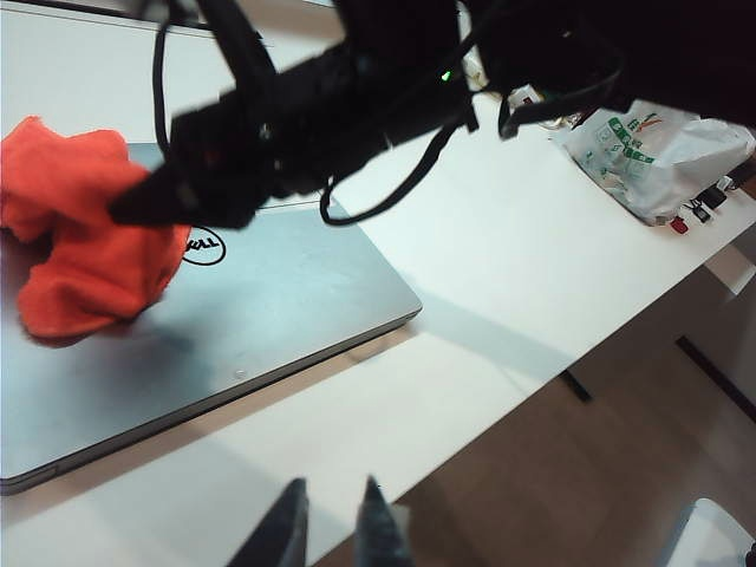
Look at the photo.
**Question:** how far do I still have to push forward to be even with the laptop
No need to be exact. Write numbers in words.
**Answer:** two hundred seventy-four millimetres

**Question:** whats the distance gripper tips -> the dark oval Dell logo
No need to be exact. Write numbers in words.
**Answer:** three hundred thirty-four millimetres

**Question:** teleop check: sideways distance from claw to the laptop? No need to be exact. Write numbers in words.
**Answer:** left eighty-one millimetres

